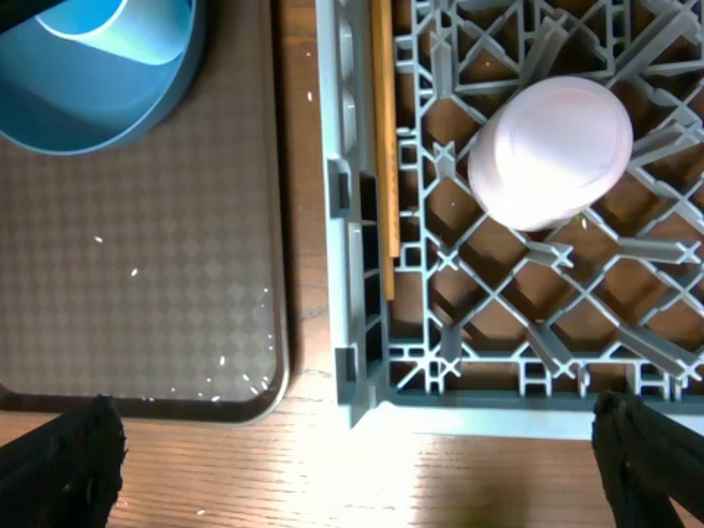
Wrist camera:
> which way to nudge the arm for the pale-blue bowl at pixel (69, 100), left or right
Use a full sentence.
In the photo, the pale-blue bowl at pixel (69, 100) is found to the left of the gripper.
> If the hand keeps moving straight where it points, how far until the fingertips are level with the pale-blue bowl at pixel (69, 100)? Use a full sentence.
For the fingertips to be even with the pale-blue bowl at pixel (69, 100), the arm must advance 322 millimetres.
